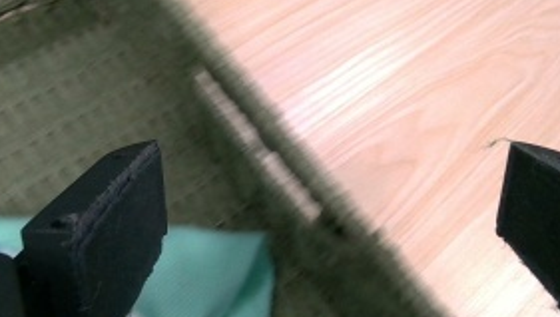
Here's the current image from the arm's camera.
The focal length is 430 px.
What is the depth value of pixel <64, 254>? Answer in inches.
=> 2.6 inches
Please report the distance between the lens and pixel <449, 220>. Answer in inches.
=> 10.0 inches
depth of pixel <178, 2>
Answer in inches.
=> 6.0 inches
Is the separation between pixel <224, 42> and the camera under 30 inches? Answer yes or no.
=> Yes
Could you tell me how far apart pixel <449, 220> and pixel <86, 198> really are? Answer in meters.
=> 0.226 meters
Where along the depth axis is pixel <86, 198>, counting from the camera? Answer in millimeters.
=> 73 millimeters
